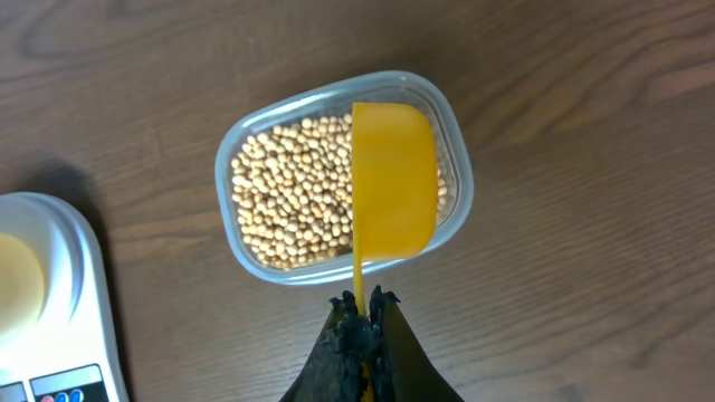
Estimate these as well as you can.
1. The point at (602,268) is how far from the camera, in inches?
10 inches
2. From the camera's point of view, is the point at (240,326) or the point at (111,66) farther away?
the point at (111,66)
3. i need the depth for the point at (108,64)
In inches, please.
14 inches
4. please estimate depth for the point at (437,66)
In inches, please.
12 inches
5. How far is the point at (223,316) from me, looking through this camera, in inches?
12 inches
6. What's the range from the camera to the point at (198,230), in inches?
12 inches
7. In the actual world, the point at (602,268) is how far from the point at (198,230), in inches?
13 inches
